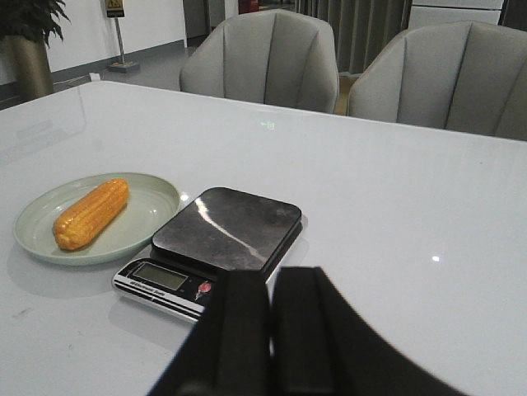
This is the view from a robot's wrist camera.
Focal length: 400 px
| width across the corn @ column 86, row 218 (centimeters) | 4.4 |
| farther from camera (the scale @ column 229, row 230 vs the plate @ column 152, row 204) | plate |
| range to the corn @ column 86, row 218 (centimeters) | 47.7 |
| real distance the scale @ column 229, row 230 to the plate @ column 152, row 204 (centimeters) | 15.6 |
